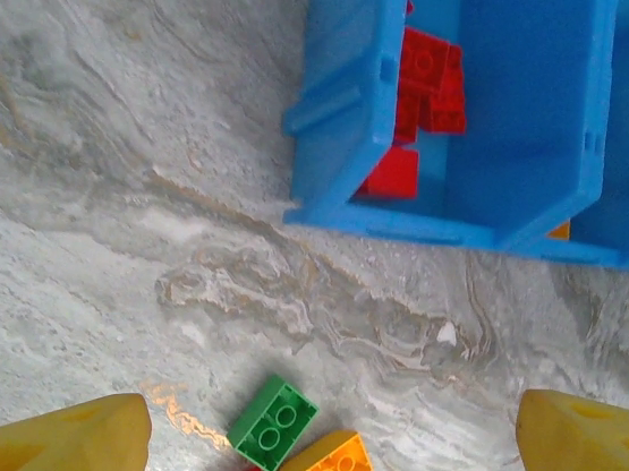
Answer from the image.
The spot at pixel <278, 430> lies at roughly 27 cm from the camera.
The camera is separated from the spot at pixel <112, 265> by 25 cm.
The Euclidean distance from the spot at pixel <509, 241> to the spot at pixel <603, 249> measures 12 cm.
Measured from the camera, the closer of the spot at pixel <603, 249> and the spot at pixel <509, 241> is the spot at pixel <509, 241>.
In this image, the depth of the spot at pixel <608, 74> is roughly 26 cm.
From the viewpoint of this photo, the spot at pixel <336, 434> is 30 cm away.
